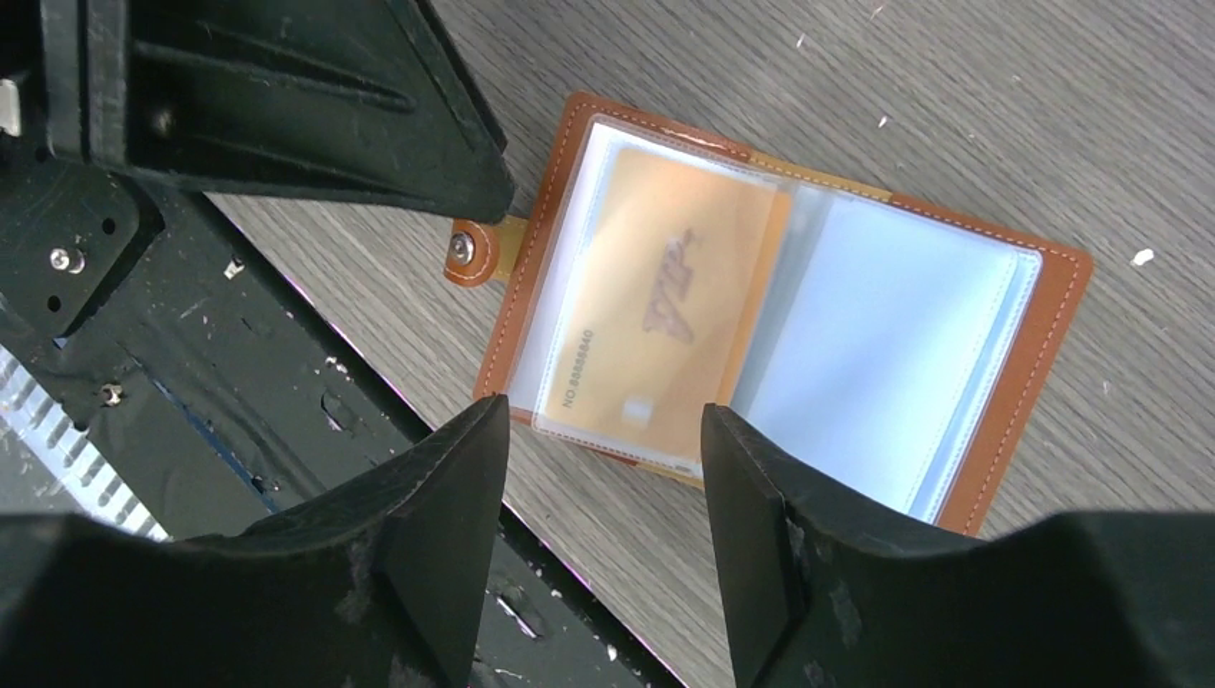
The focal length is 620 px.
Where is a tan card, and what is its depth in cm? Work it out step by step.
Position in the image: (676, 258)
Endpoints: (617, 449), (705, 169)
Apparent span = sqrt((705 - 617)**2 + (449 - 169)**2) = 294 px
True span ~ 8.9 cm
Depth = focal length * true span / apparent span = 620 * 8.9 / 294 = 18.8 cm
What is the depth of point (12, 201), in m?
0.238
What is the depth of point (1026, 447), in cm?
18.1
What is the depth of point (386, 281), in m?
0.218
